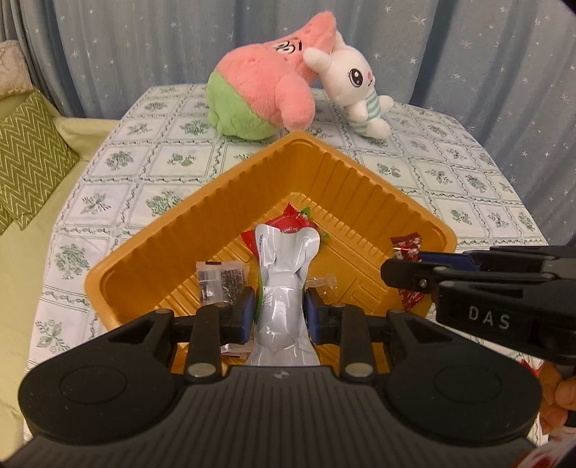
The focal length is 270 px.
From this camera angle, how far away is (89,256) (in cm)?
24.1

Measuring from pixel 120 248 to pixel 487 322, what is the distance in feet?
0.784

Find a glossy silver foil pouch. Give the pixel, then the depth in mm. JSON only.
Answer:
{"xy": [284, 274], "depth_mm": 148}

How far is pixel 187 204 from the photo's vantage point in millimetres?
217

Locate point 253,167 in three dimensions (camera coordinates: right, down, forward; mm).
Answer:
(-27, -59, 254)

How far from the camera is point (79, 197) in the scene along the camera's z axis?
28.6 cm

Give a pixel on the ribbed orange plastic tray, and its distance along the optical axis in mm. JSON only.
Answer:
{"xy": [173, 238], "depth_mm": 215}

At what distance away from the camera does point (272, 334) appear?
4.89 inches

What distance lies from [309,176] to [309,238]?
0.511ft

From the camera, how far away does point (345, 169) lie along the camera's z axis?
0.272 metres

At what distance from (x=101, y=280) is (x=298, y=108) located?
0.906ft

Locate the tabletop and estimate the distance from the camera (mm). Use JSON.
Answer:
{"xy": [119, 158], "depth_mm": 340}

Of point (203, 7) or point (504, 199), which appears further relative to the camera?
point (203, 7)

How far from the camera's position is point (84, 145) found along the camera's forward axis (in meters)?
0.773

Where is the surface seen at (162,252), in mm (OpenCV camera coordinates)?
(-100, 21, 211)

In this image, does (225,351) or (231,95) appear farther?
(231,95)

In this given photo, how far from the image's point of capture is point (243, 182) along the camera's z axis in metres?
0.252

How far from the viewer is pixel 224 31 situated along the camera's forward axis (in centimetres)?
57.5

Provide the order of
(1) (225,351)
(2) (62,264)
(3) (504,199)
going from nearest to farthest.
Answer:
(1) (225,351)
(2) (62,264)
(3) (504,199)

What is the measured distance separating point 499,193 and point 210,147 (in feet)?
1.751
